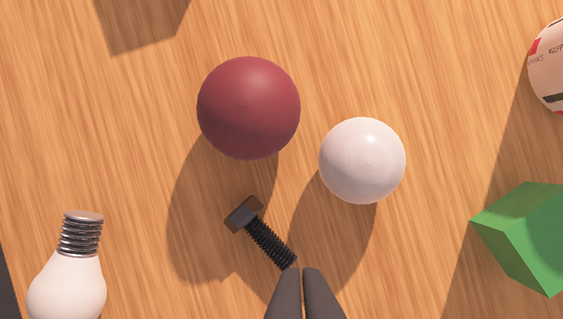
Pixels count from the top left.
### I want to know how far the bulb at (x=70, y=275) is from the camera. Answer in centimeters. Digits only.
27

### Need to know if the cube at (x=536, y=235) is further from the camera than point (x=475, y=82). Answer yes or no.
No.

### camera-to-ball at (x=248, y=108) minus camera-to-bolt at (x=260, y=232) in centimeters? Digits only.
-5

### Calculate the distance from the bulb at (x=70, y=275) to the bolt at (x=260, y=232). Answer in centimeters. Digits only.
12

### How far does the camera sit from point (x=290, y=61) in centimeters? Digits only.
31

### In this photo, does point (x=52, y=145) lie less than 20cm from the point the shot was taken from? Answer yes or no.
No.

